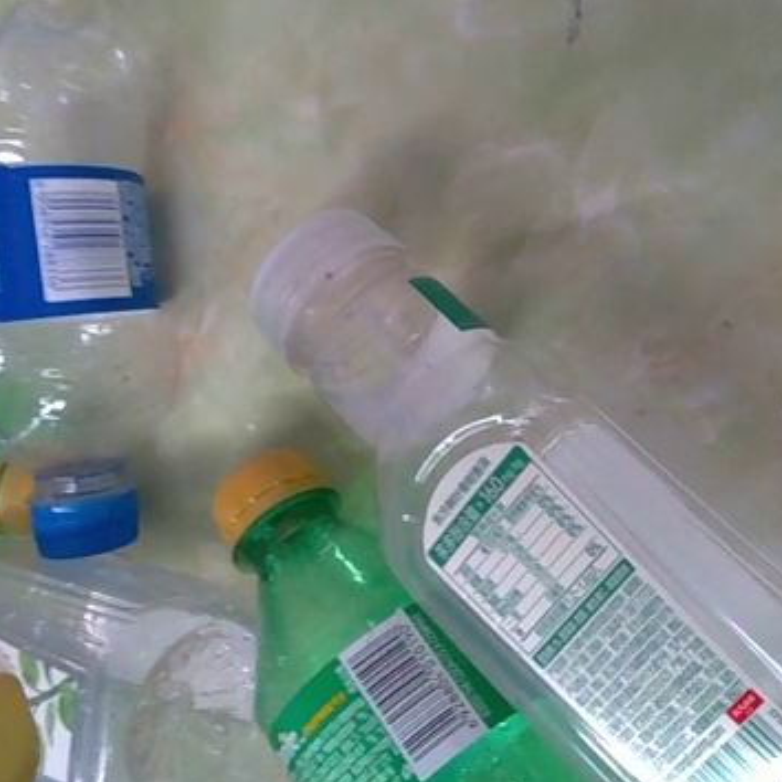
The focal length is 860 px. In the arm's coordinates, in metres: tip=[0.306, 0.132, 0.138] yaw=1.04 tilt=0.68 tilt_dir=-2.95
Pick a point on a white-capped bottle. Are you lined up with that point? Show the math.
White-capped bottle: at (719, 699)
Going straight down, the gripper lands at: (632, 595)
Offset right in the picture ≈ 0.014 m
Offset up in the picture ≈ -0.016 m
Picture right, in the arm's axes = (cos(yaw), sin(yaw)) = (cos(1.04), sin(1.04)) = (0.506, 0.862)
Picture up, in the arm's axes = (-sin(yaw), cos(yaw)) = (-0.862, 0.506)
Move = offset right × picture right + offset up × picture up = 0.014 × (0.506, 0.862) + (-0.016) × (-0.862, 0.506) = (0.021, 0.004) m
Target = tip + move = (0.306, 0.132) + (0.021, 0.004) = (0.327, 0.136) m
Distance to move = √(0.021² + 0.004²) = 0.021 m
Lined up (within 0.02 m)? 0.021 ≥ 0.02, so no
